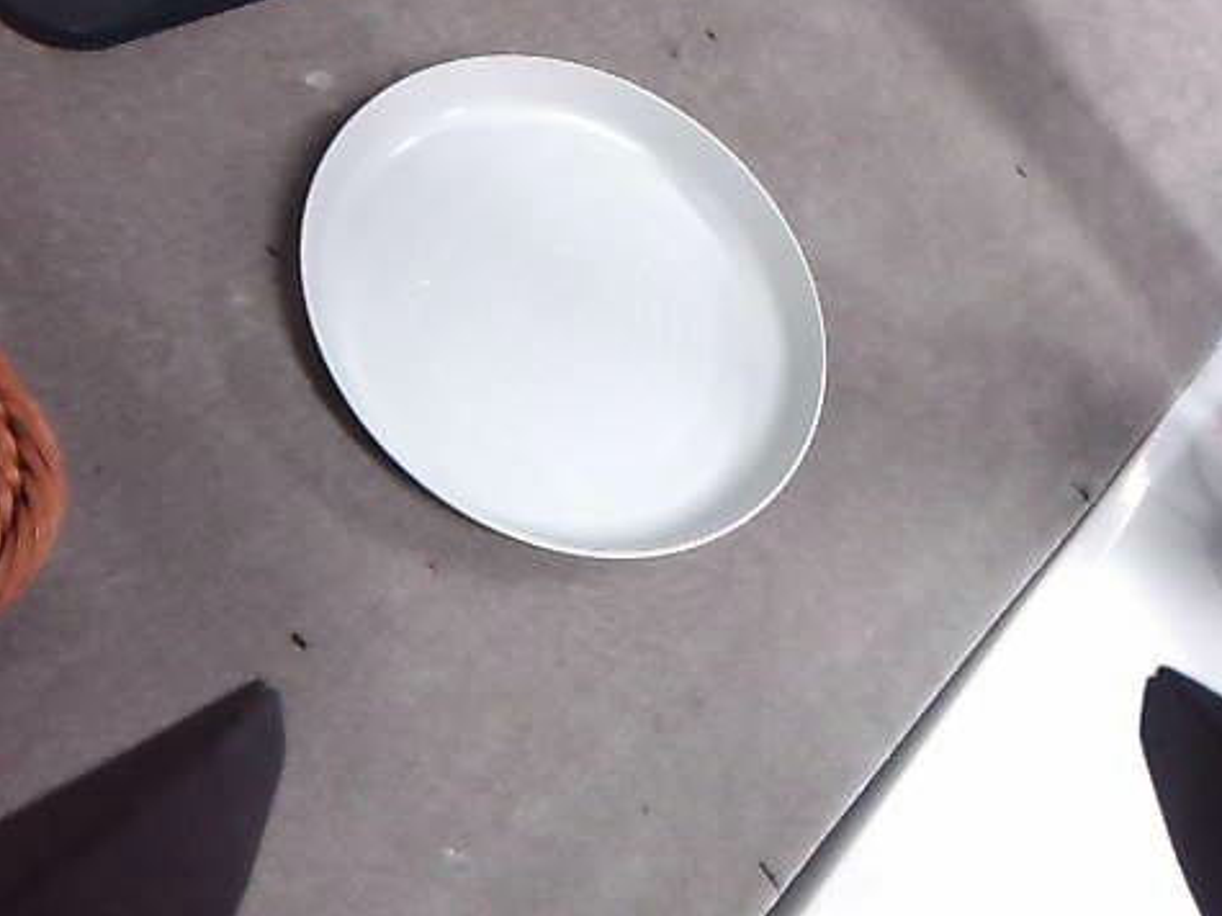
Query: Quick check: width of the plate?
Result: The plate: about 186 mm.
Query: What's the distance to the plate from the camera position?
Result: I'd say 405 mm.
